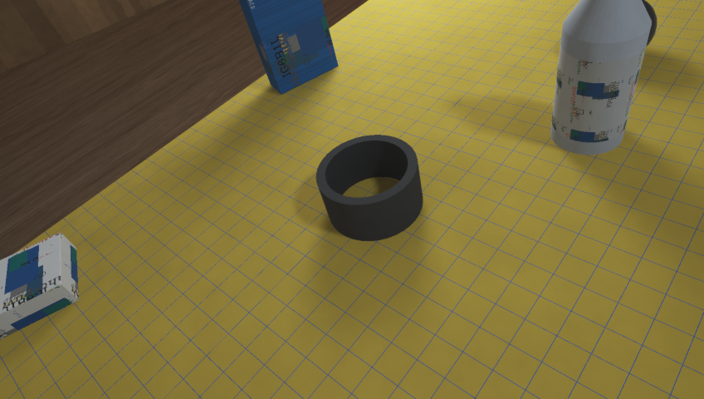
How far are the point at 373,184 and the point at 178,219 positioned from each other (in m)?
0.212

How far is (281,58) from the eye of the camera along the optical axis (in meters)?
0.605

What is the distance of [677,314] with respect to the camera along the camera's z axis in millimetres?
318

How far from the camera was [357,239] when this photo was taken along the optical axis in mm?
424

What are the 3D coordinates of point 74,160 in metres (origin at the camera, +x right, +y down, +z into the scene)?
(-1.130, -0.157, 1.888)

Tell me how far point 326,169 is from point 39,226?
1611mm

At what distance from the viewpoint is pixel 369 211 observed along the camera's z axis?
0.392m

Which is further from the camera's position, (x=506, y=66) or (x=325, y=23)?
(x=325, y=23)

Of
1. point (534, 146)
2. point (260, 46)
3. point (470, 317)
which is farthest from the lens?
point (260, 46)

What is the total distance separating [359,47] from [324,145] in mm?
222

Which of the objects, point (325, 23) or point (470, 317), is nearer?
point (470, 317)

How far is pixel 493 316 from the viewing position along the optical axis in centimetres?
34.5

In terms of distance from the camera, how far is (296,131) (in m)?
0.565

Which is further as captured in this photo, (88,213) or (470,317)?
(88,213)

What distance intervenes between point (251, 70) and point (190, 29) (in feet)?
2.540

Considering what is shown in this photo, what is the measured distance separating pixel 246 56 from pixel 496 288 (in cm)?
210.5

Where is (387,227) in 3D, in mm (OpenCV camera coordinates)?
(31, 25, 409)

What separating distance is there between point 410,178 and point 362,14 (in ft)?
1.519

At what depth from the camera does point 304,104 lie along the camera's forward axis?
60.6cm

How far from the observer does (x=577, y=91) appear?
40.0cm

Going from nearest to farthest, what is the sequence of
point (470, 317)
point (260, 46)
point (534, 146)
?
point (470, 317) < point (534, 146) < point (260, 46)

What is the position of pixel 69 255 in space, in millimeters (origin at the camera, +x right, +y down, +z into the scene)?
(-288, 57, 472)

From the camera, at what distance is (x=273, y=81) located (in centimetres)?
63.5
